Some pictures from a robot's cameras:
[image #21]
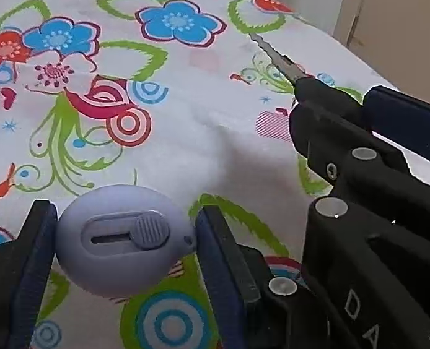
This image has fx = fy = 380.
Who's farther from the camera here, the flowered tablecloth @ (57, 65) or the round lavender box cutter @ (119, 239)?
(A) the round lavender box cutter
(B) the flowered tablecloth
B
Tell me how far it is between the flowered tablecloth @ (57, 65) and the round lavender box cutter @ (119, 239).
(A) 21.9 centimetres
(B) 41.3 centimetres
A
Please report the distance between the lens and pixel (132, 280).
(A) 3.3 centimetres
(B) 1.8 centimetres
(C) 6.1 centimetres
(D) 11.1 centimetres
D
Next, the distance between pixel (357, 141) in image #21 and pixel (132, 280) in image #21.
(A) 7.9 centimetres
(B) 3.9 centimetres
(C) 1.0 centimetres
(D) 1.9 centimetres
A
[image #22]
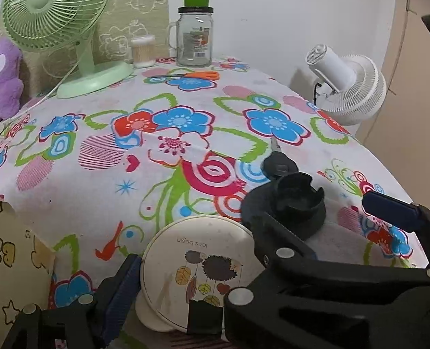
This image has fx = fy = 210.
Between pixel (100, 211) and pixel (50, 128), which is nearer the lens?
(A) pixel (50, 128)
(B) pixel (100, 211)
B
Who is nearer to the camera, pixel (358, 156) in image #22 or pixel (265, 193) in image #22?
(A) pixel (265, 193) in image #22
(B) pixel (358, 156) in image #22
A
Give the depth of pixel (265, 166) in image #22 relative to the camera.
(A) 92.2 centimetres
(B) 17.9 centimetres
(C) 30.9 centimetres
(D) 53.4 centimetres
B
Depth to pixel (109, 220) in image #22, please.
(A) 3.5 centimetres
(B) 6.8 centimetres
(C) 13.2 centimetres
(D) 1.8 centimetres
C
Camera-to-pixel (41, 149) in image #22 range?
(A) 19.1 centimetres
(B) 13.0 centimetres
A
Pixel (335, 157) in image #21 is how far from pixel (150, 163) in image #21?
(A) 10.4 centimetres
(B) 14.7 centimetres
B
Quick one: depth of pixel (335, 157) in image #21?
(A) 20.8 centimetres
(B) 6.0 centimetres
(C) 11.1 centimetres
C
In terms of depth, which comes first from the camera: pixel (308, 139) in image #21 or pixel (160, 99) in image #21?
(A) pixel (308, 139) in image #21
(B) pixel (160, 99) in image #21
A
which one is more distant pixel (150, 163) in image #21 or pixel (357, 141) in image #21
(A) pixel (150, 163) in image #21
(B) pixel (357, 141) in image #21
A
